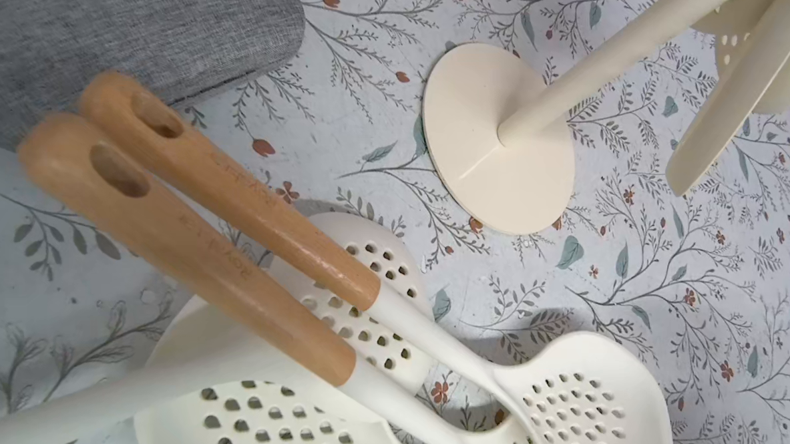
<question>From the camera, how far is the handle at (143, 126)?</question>
<answer>approximately 14.0 centimetres</answer>
<question>teleop here, will the handle at (143, 126) fit between the pads at 4 centimetres open? Yes or no?</question>
<answer>yes</answer>
